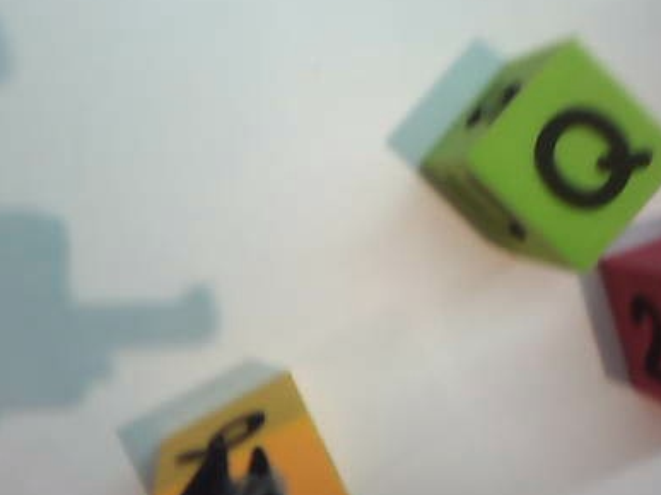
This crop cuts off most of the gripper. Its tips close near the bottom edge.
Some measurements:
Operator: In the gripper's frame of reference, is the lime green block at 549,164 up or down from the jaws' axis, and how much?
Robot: down 32 mm
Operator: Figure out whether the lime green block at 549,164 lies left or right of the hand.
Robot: right
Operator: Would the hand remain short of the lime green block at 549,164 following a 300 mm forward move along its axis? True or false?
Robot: false
